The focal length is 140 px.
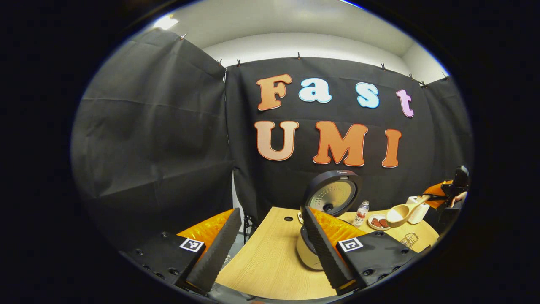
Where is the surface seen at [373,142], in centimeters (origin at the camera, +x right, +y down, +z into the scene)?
(71.2, -8.8, 72.5)

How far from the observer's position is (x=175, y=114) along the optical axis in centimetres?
56.3

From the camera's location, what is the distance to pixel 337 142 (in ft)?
2.646

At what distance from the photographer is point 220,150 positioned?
0.956 m

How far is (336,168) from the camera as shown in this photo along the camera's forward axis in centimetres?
82.9

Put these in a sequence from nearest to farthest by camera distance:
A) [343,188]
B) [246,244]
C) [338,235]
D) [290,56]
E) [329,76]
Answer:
[338,235] → [343,188] → [246,244] → [329,76] → [290,56]

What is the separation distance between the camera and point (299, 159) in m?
0.910

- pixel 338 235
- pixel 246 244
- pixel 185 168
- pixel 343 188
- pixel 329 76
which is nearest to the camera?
pixel 338 235

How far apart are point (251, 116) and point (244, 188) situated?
2.217 feet

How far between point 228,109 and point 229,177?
2.088 feet

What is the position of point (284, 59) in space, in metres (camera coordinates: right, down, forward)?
(0.124, -0.883, 0.860)

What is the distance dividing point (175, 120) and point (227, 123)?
0.507 m

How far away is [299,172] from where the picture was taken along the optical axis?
0.923m

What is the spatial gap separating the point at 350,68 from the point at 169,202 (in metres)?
1.548

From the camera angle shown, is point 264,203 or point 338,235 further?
point 264,203

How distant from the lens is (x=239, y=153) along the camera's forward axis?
1.064 m

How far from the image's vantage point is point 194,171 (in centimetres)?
68.6

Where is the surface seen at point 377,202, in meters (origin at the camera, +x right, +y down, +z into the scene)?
(0.822, 0.423, 0.724)

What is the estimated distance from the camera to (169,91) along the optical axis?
1.623ft

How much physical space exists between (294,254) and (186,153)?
2.580 feet

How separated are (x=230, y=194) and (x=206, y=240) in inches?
42.77

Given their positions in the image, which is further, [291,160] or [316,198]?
[291,160]

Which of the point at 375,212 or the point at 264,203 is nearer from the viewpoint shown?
the point at 375,212
